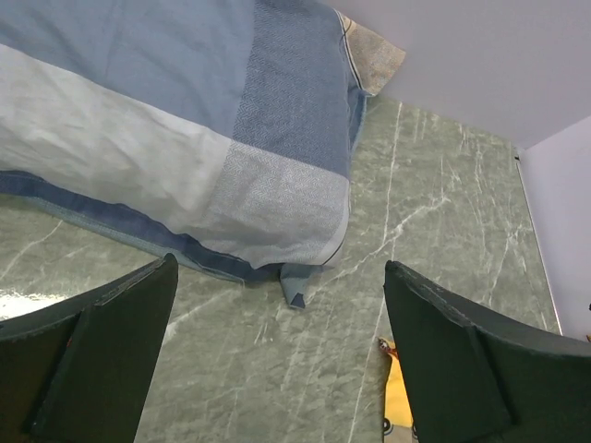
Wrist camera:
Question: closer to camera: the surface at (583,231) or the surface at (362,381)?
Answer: The surface at (362,381)

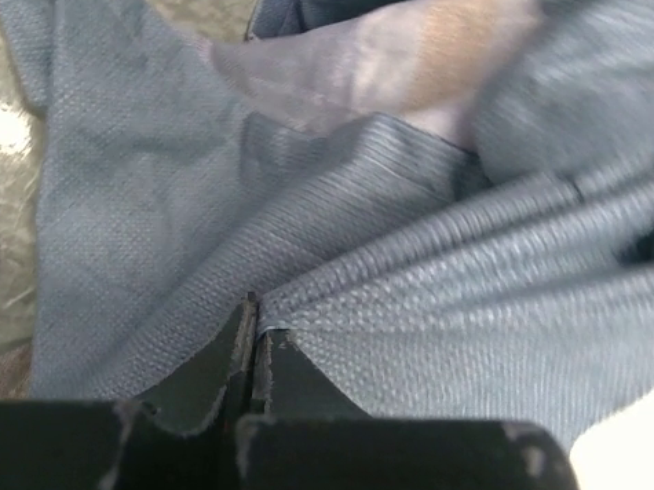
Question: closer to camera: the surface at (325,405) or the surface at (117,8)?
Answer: The surface at (325,405)

